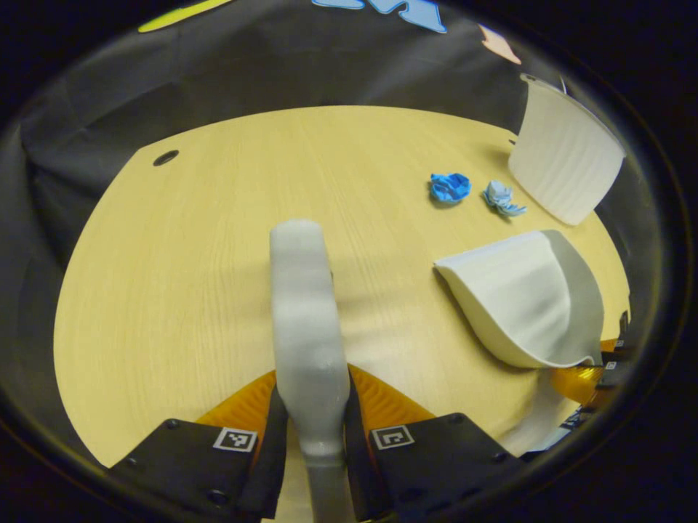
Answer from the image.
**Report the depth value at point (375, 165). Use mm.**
279 mm

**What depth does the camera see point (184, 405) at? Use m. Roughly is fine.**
0.11 m

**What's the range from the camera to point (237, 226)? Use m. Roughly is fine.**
0.20 m

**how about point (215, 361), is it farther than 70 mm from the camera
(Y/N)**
Y

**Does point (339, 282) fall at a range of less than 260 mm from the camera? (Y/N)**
Y

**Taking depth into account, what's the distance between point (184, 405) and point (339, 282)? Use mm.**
171 mm

